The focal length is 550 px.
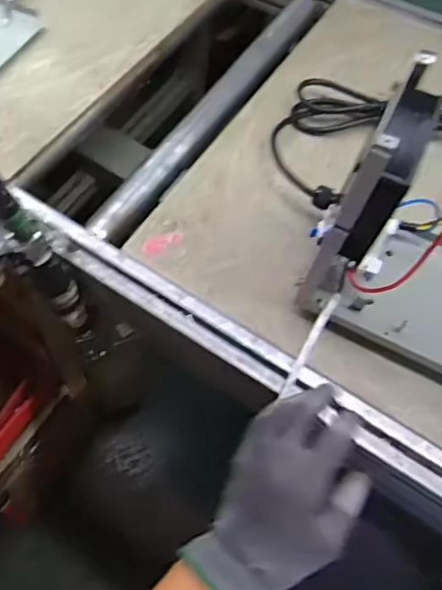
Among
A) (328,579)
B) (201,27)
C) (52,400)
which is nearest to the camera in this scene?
(328,579)

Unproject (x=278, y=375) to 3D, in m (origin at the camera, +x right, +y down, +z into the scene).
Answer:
(0.053, 0.076, 0.569)

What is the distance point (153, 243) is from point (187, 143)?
18.6 centimetres

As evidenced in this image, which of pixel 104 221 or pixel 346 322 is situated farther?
pixel 104 221

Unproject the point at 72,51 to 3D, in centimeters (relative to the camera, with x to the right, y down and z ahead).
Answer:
(-21.7, -35.7, 75.6)

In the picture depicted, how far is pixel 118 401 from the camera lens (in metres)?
1.24

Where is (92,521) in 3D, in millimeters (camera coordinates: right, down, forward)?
(-287, 490, 1242)

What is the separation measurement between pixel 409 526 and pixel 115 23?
2.449ft

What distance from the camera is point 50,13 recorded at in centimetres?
77.6

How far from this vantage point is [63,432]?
1.23m

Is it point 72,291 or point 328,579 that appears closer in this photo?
point 328,579

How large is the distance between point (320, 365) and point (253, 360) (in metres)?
0.07

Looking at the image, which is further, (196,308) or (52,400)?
(52,400)

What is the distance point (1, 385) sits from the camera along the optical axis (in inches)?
33.75

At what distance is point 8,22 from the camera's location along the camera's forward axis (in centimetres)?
75.6

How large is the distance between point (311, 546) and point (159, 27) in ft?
2.31

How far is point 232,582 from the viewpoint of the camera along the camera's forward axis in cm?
43.2

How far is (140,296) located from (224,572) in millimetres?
269

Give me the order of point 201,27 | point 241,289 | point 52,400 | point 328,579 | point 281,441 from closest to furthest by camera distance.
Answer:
point 281,441, point 328,579, point 241,289, point 52,400, point 201,27

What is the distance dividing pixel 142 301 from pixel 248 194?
0.670ft

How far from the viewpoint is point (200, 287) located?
24.95 inches

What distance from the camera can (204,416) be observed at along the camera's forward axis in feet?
3.95

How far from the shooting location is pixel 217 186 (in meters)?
0.67
